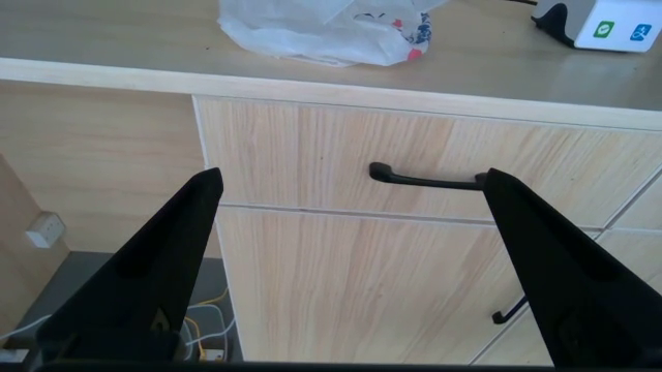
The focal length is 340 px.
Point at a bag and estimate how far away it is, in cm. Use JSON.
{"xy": [334, 32], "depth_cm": 27.7}
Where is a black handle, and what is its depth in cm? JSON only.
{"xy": [383, 175], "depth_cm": 30.8}
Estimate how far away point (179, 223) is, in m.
0.093
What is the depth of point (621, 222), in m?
0.378
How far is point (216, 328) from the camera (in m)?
1.071
